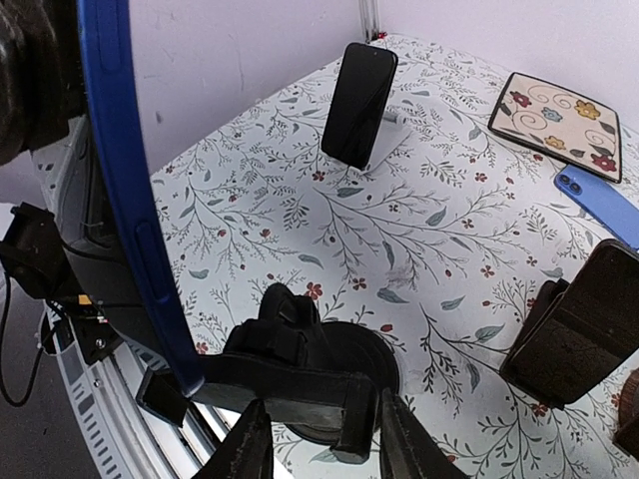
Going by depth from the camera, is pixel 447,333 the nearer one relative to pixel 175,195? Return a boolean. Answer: True
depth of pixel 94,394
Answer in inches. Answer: That's 11.6 inches.
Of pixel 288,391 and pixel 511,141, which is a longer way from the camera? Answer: The more distant is pixel 511,141.
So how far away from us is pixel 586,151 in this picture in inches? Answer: That's 14.8 inches.
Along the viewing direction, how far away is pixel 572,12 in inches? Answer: Pixel 572,12 sits about 14.4 inches away.
